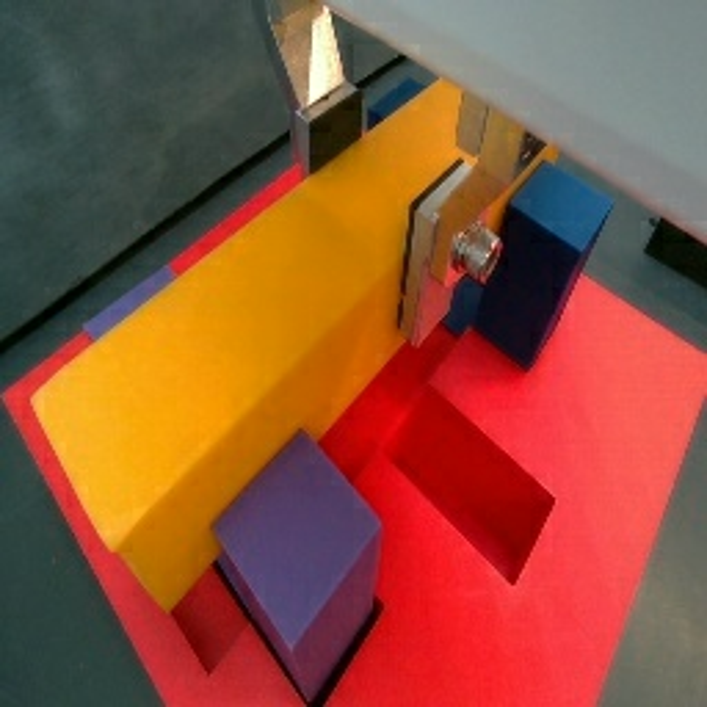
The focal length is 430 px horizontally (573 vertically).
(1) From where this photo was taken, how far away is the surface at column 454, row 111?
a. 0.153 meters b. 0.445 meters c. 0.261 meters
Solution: a. 0.153 meters
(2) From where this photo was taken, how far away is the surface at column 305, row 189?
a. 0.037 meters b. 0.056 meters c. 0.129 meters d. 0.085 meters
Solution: c. 0.129 meters
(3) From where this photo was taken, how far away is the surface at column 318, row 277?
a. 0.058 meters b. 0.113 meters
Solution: b. 0.113 meters
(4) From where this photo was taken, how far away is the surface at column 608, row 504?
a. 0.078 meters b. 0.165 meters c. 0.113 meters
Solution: b. 0.165 meters
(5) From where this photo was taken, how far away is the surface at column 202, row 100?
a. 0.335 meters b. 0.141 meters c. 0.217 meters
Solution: a. 0.335 meters
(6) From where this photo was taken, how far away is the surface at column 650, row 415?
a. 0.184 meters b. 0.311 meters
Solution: a. 0.184 meters
